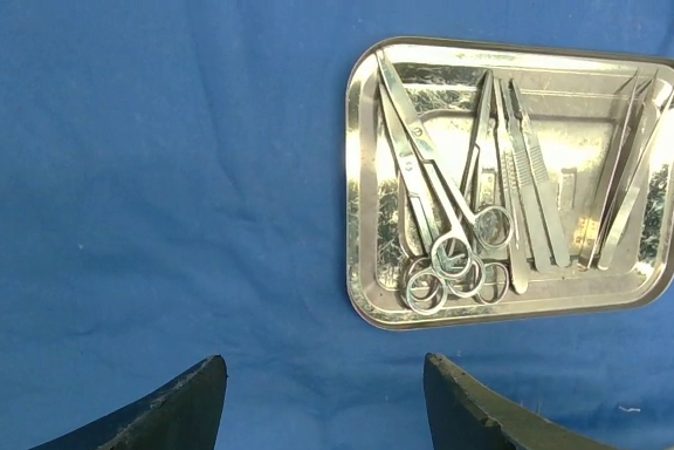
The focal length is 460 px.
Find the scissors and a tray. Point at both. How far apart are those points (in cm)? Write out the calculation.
Scissors: at (445, 188), depth: about 27.4 cm
Tray: at (575, 94), depth: about 28.4 cm
Difference across the image: about 10.4 cm
Depth difference = 28.4 - 27.4 = 1.0 cm
Distance = sqrt(difference across the image^2 + depth difference^2) = sqrt(10.4^2 + 1.0^2) = 10.4 cm
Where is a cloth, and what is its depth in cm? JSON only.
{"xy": [157, 202], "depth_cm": 23.6}
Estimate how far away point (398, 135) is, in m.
0.260
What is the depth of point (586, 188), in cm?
30.0
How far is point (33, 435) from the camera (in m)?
0.243
